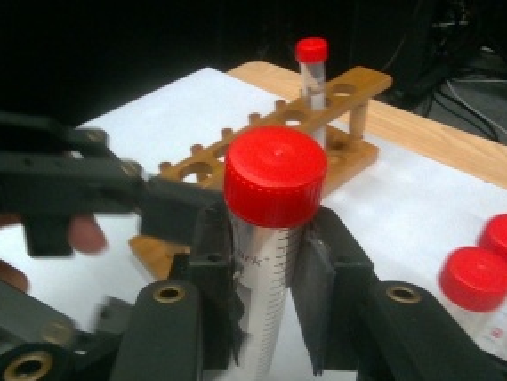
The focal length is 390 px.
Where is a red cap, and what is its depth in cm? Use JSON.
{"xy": [276, 164], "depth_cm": 6.8}
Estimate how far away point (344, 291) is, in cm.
6.9
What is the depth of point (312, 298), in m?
0.08
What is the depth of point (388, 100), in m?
1.59
